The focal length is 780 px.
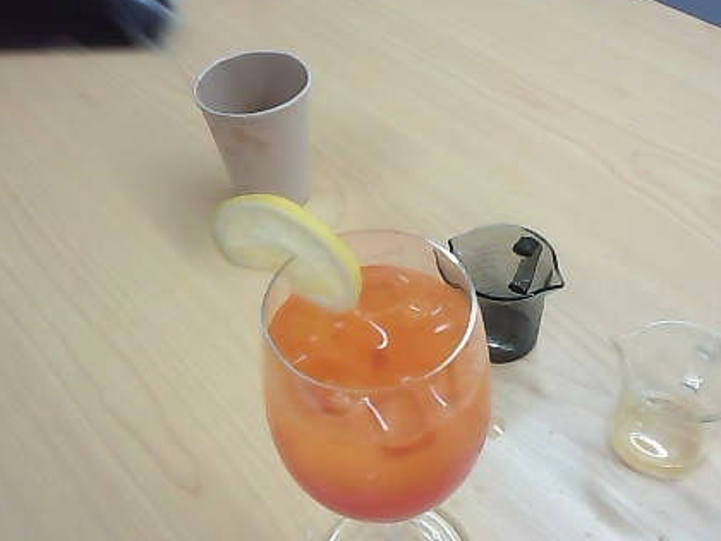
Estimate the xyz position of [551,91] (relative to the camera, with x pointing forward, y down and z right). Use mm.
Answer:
(639, -144, 155)

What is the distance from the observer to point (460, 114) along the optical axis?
0.627 meters

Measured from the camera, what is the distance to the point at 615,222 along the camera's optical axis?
532 millimetres

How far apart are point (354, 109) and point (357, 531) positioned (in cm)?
36.5

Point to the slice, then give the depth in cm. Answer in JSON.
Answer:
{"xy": [289, 246], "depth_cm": 23.5}

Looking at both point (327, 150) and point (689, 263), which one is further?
point (327, 150)

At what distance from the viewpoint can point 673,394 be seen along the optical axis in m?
0.434

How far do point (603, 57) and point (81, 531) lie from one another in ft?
1.769

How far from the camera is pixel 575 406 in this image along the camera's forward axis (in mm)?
434

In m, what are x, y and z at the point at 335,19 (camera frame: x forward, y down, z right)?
(0.743, -0.234, -0.023)

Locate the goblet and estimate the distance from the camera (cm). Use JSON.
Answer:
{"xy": [380, 392], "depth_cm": 22.0}

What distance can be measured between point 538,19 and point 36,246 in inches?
18.47

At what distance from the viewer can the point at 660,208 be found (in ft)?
1.766

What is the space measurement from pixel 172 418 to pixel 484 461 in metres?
0.179

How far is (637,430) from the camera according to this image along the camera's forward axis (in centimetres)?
41.8

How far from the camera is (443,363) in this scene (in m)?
0.227

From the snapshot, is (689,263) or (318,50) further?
(318,50)

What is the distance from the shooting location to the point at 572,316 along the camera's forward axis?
0.478 m

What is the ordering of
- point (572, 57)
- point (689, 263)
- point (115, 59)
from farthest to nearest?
point (115, 59), point (572, 57), point (689, 263)
